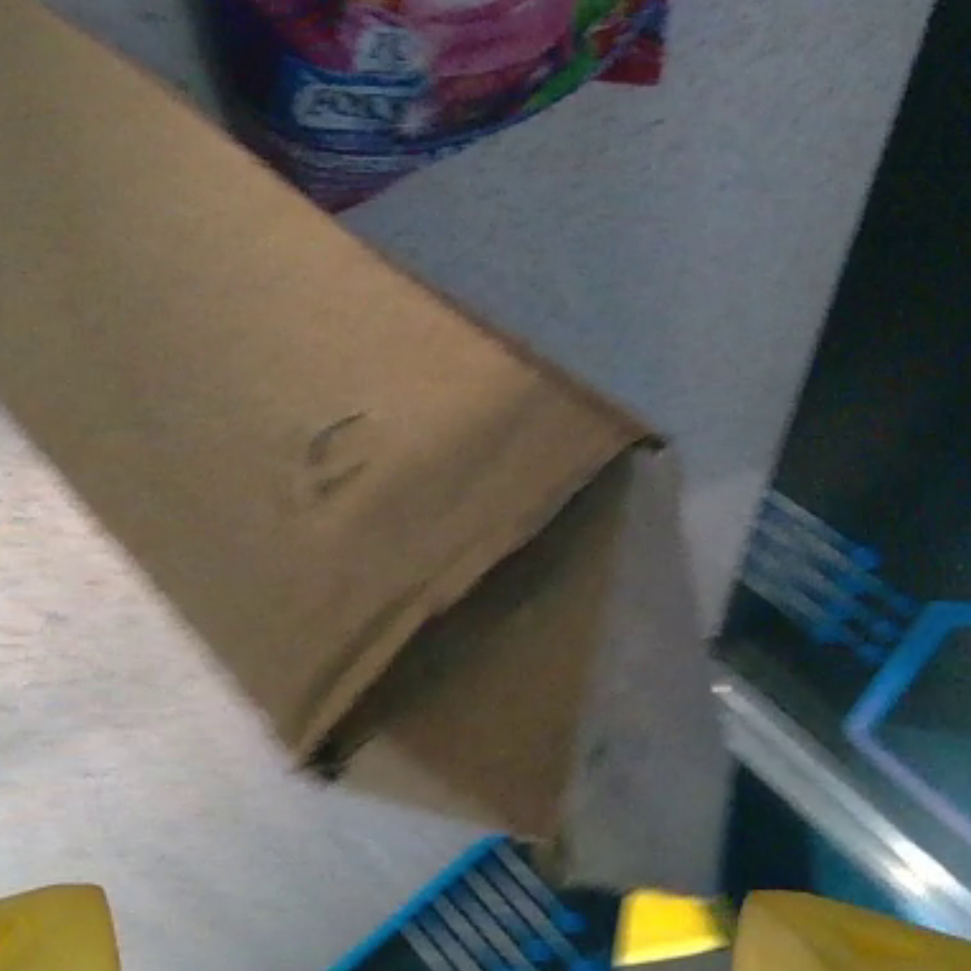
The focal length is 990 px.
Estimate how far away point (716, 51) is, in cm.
34.7
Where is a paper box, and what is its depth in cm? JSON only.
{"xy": [411, 528], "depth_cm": 11.2}
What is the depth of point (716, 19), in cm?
33.4
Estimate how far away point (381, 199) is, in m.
0.287
